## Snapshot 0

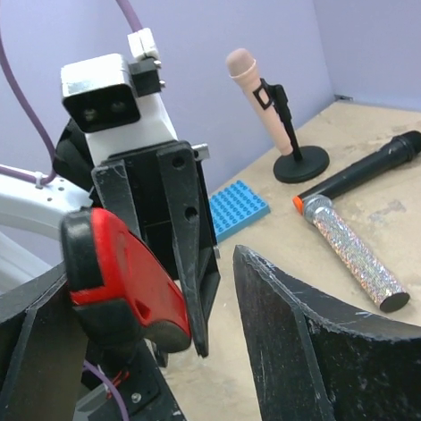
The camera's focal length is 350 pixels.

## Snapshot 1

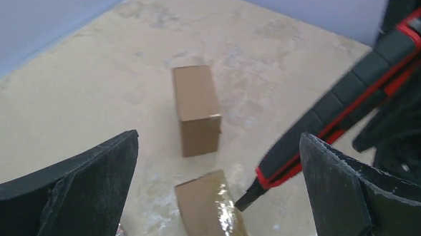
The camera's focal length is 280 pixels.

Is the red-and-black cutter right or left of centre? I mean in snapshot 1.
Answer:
right
